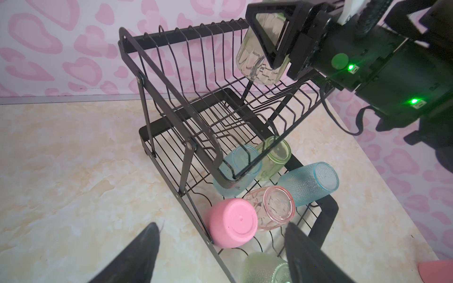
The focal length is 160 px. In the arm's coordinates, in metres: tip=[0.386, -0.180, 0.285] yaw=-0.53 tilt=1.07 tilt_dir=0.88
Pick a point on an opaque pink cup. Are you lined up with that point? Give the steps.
Opaque pink cup: pixel (233, 222)
Going straight down, the gripper lands at: (184, 244)
Error right in the picture ≈ 0.059 m
Error up in the picture ≈ 0.023 m
Picture right, in the arm's axes = (cos(yaw), sin(yaw)) = (cos(-0.53), sin(-0.53)) = (0.863, -0.506)
Picture up, in the arm's axes = (-sin(yaw), cos(yaw)) = (0.506, 0.863)
Move = error right × picture right + error up × picture up = 0.059 × (0.863, -0.506) + 0.023 × (0.506, 0.863) = (0.063, -0.010) m
New position = tip + move = (0.386, -0.180) + (0.063, -0.010) = (0.449, -0.190) m
Distance to move = √(0.063² + (-0.010)²) = 0.064 m
Lined up (within 0.02 m)? 0.064 ≥ 0.02, so no
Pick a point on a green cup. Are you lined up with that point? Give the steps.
Green cup: pixel (260, 61)
Going straight down, the gripper lands at: (184, 244)
Error right in the picture ≈ 0.068 m
Error up in the picture ≈ 0.217 m
Picture right, in the arm's axes = (cos(yaw), sin(yaw)) = (cos(-0.53), sin(-0.53)) = (0.863, -0.506)
Picture up, in the arm's axes = (-sin(yaw), cos(yaw)) = (0.506, 0.863)
Move = error right × picture right + error up × picture up = 0.068 × (0.863, -0.506) + 0.217 × (0.506, 0.863) = (0.168, 0.153) m
New position = tip + move = (0.386, -0.180) + (0.168, 0.153) = (0.554, -0.027) m
Distance to move = √(0.168² + 0.153²) = 0.227 m
Lined up (within 0.02 m)? 0.227 ≥ 0.02, so no
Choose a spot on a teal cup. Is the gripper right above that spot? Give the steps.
Teal cup: pixel (308, 181)
Going straight down, the gripper lands at: (184, 244)
Error right in the picture ≈ 0.226 m
Error up in the picture ≈ 0.099 m
Picture right, in the arm's axes = (cos(yaw), sin(yaw)) = (cos(-0.53), sin(-0.53)) = (0.863, -0.506)
Picture up, in the arm's axes = (-sin(yaw), cos(yaw)) = (0.506, 0.863)
Move = error right × picture right + error up × picture up = 0.226 × (0.863, -0.506) + 0.099 × (0.506, 0.863) = (0.245, -0.029) m
New position = tip + move = (0.386, -0.180) + (0.245, -0.029) = (0.631, -0.209) m
Distance to move = √(0.245² + (-0.029)²) = 0.247 m
Lined up (within 0.02 m)? 0.247 ≥ 0.02, so no
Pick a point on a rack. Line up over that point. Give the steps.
Rack: pixel (327, 213)
Going straight down, the gripper lands at: (184, 244)
Error right in the picture ≈ 0.336 m
Error up in the picture ≈ 0.060 m
Picture right, in the arm's axes = (cos(yaw), sin(yaw)) = (cos(-0.53), sin(-0.53)) = (0.863, -0.506)
Picture up, in the arm's axes = (-sin(yaw), cos(yaw)) = (0.506, 0.863)
Move = error right × picture right + error up × picture up = 0.336 × (0.863, -0.506) + 0.060 × (0.506, 0.863) = (0.320, -0.118) m
New position = tip + move = (0.386, -0.180) + (0.320, -0.118) = (0.706, -0.298) m
Distance to move = √(0.320² + (-0.118)²) = 0.341 m
Lined up already (within 0.02 m)? 0.341 ≥ 0.02, so no
